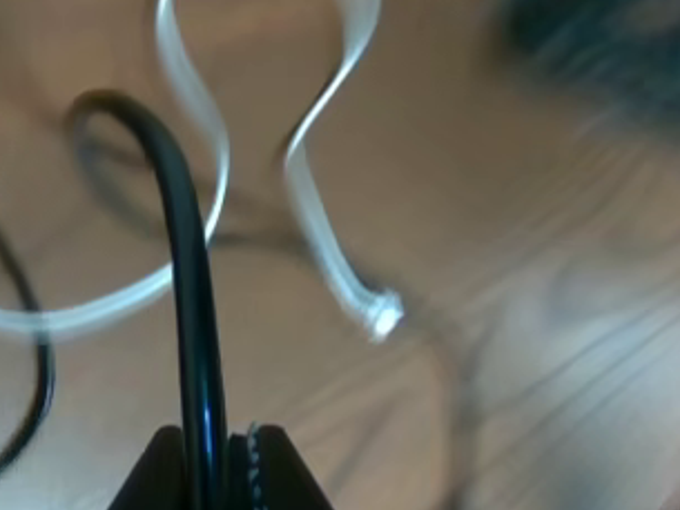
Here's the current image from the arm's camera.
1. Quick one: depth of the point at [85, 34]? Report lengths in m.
It's roughly 0.244 m from the lens.
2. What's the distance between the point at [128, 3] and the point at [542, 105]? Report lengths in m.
It's about 0.241 m.
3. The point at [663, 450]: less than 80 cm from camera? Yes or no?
yes
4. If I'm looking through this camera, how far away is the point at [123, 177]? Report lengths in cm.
I'd estimate 25.6 cm.
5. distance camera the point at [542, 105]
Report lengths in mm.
Roughly 408 mm.
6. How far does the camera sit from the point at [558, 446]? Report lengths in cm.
I'd estimate 42.5 cm.
